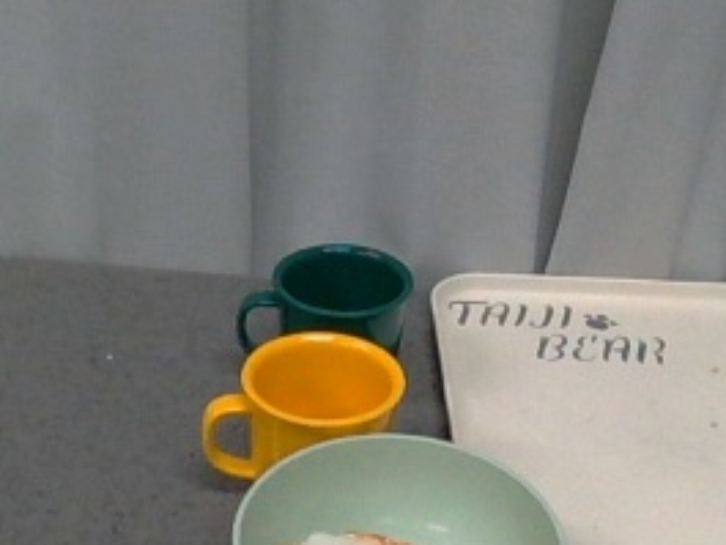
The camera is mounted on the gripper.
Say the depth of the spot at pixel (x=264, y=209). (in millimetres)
around 730 mm
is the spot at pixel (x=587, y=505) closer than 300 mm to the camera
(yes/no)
no
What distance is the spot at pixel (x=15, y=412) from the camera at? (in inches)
around 23.2 in
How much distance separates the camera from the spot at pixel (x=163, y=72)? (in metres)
around 0.677 m
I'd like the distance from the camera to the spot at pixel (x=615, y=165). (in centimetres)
around 68.5 cm
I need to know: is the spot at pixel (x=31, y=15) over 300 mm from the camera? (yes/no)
yes
